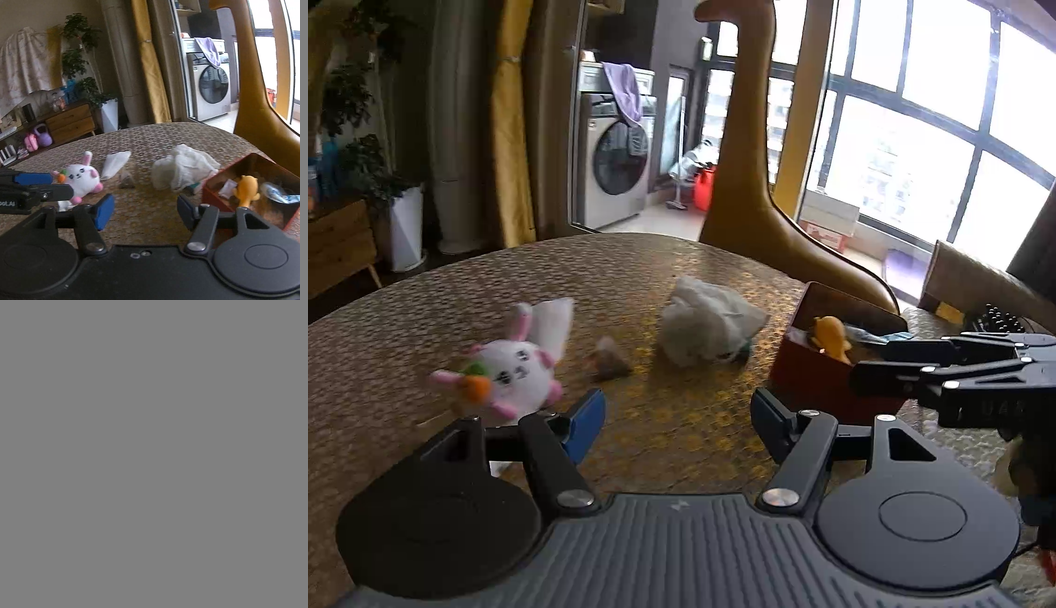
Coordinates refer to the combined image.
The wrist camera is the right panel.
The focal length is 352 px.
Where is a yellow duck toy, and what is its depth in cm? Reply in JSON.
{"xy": [830, 334], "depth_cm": 43.9}
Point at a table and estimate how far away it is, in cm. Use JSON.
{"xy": [635, 276], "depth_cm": 60.2}
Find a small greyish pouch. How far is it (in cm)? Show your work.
Location: (607, 360)
Edge pixels: (595, 345), (615, 378)
Size in pixels = sqrt((615 - 595)^2 + (378 - 345)^2) = 39 px
True size: about 4.4 cm
Distance from the camera = focal length * true size / size in pixels = 352 * 4.4 / 39 = 39.7 cm
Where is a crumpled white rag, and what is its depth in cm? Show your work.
Location: (705, 323)
Edge pixels: (664, 307), (748, 349)
Size in pixels = sqrt((748 - 664)^2 + (349 - 307)^2) = 94 px
True size: about 11.9 cm
Distance from the camera = focal length * true size / size in pixels = 352 * 11.9 / 94 = 44.6 cm
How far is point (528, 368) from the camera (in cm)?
30.0
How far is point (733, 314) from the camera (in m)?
0.455
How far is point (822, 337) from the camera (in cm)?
44.5
